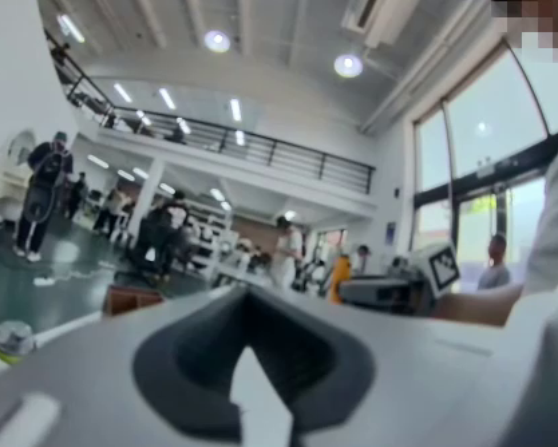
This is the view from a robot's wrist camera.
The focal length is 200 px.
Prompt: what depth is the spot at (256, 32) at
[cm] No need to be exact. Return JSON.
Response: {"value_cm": 380}

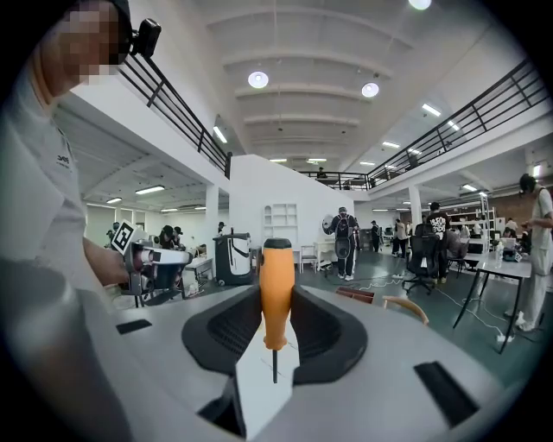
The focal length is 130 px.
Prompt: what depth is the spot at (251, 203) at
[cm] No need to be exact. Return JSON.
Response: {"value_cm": 379}

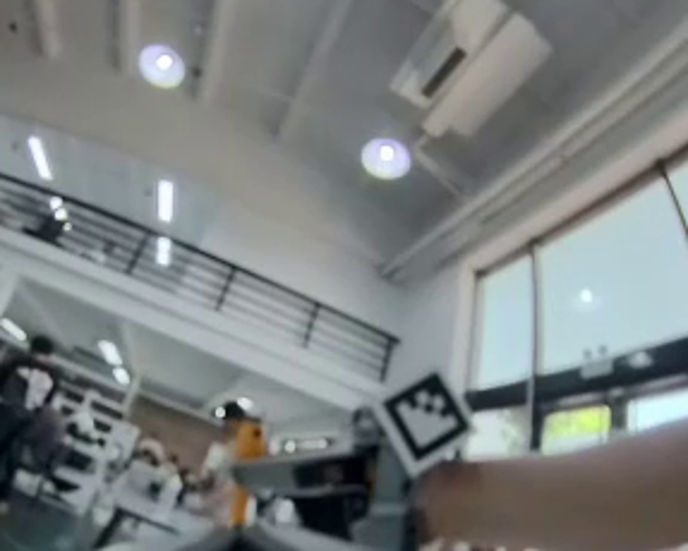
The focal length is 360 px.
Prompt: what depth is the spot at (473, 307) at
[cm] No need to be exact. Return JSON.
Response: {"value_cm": 469}

